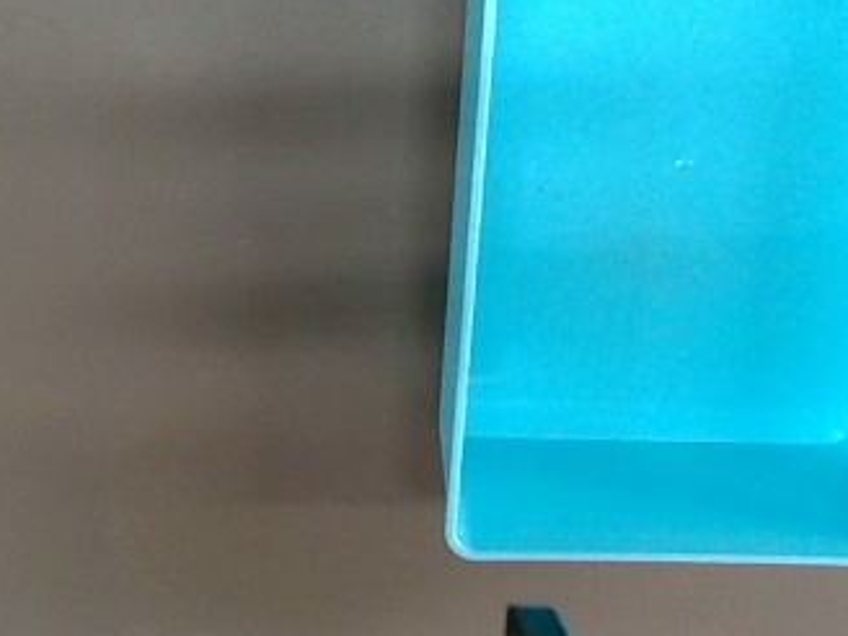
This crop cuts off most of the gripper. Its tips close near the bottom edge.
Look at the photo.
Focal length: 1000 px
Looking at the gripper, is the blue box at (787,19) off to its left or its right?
right

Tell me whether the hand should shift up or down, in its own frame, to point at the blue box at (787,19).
up

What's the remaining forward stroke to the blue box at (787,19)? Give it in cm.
32.2 cm

